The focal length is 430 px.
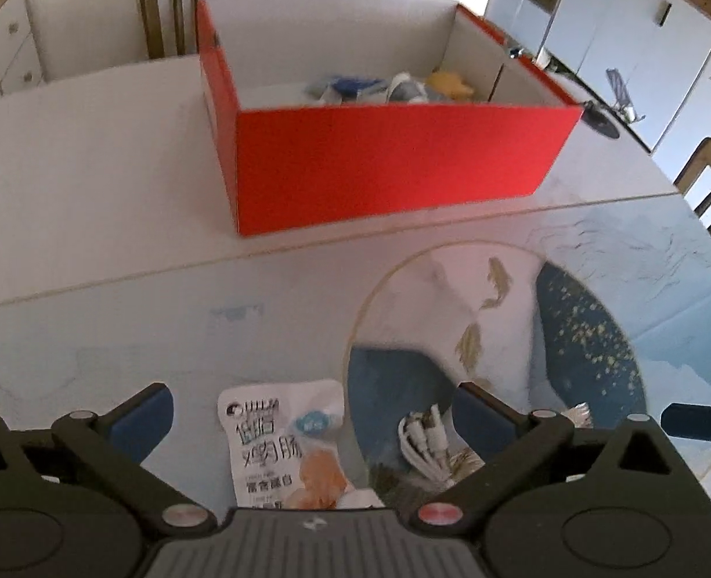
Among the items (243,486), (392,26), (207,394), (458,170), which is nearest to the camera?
(243,486)

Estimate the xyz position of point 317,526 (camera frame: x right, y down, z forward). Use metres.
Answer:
(-0.005, 0.035, 0.057)

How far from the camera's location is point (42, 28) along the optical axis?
0.725 metres

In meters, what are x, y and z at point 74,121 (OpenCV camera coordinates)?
(-0.277, -0.169, 0.346)

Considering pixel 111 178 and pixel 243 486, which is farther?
pixel 111 178

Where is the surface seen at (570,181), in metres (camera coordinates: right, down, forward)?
(0.238, -0.115, 0.425)

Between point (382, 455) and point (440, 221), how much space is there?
7.62 inches

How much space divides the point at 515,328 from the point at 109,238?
0.304m

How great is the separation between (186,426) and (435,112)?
239mm

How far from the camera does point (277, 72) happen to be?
404 mm

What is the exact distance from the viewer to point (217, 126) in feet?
1.022

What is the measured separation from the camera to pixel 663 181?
49.2cm

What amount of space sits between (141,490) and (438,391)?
222 mm

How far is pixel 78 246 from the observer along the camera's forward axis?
27.1cm

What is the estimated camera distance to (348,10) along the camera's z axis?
0.372 m

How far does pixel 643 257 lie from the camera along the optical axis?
1.260 ft

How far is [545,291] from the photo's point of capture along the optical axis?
0.329m

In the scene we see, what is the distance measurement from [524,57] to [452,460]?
0.345 m

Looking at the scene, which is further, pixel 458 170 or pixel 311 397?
pixel 458 170

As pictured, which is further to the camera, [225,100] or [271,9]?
[271,9]

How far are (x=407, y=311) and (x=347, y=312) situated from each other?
0.135ft

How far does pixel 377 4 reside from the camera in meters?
0.376

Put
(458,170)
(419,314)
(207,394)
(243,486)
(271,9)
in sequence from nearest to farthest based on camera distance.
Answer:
(243,486), (207,394), (419,314), (458,170), (271,9)
